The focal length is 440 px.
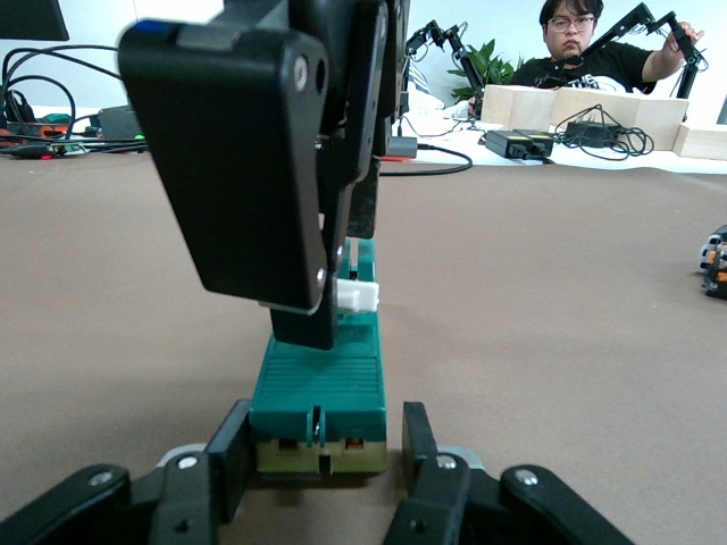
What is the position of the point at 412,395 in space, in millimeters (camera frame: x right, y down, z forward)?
(20, 50, 187)

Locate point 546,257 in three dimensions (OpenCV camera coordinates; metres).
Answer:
(0.134, -0.015, 0.327)

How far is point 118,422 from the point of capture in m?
0.17

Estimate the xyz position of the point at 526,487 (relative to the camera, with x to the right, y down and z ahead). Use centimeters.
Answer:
(3.8, 5.0, 10.3)

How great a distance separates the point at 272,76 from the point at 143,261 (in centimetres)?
26.6

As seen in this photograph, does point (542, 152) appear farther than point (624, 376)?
Yes

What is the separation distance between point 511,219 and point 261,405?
12.88 inches

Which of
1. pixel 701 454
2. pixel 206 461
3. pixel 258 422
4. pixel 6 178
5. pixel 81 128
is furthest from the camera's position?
pixel 81 128

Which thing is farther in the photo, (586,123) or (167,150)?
(586,123)

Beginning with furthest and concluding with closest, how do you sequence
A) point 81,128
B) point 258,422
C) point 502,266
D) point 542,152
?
point 81,128 > point 542,152 > point 502,266 > point 258,422

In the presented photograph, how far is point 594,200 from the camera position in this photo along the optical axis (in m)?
0.47

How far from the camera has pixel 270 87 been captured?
0.08 m

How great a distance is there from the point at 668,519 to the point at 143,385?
19.9cm

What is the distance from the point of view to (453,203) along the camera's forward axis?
0.45 m

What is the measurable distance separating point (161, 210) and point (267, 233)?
13.62 inches

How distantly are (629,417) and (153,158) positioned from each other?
0.632ft

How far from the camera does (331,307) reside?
14.2 cm

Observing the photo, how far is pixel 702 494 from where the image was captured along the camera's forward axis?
146 mm

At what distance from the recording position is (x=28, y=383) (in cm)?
18.7

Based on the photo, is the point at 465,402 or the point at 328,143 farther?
the point at 465,402

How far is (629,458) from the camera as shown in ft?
0.52

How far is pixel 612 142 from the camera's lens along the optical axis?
2.681 feet

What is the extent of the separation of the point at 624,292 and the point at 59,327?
32.7 centimetres
